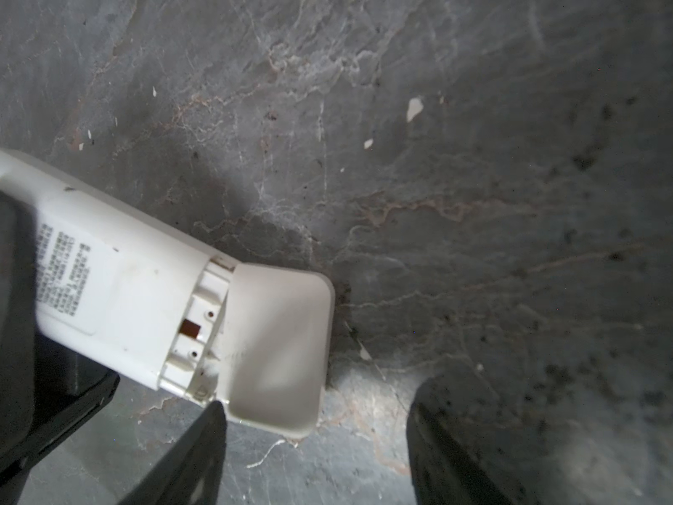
camera distance the point at (x=193, y=28) minus the point at (x=134, y=280)	0.03 metres.
measured depth of the battery cover at (x=280, y=341)	0.10 metres.
the point at (x=282, y=452) distance from viewpoint	0.13 metres.
dist the battery cover at (x=280, y=341) to the point at (x=330, y=194)	0.05 metres.
nearest to cam (the point at (x=421, y=468)|the point at (x=330, y=194))	The point at (x=421, y=468).
camera depth of the point at (x=433, y=468)	0.07 metres.
direct distance the point at (x=193, y=28)–the point at (x=134, y=280)	0.11 metres.
the point at (x=614, y=353) camera distance	0.07 metres.
